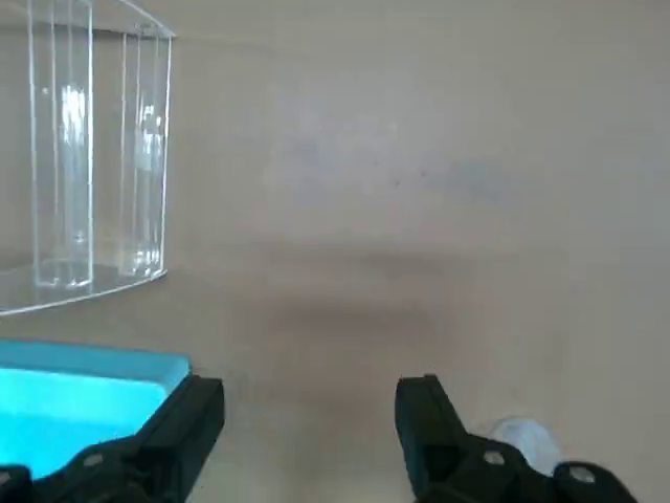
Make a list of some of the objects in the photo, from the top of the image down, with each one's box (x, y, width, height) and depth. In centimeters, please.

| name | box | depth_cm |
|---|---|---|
| clear acrylic organizer | [0, 0, 174, 315] | 52.5 |
| blue plastic box | [0, 341, 189, 138] | 57.6 |
| white plastic object | [487, 417, 75, 59] | 58.3 |

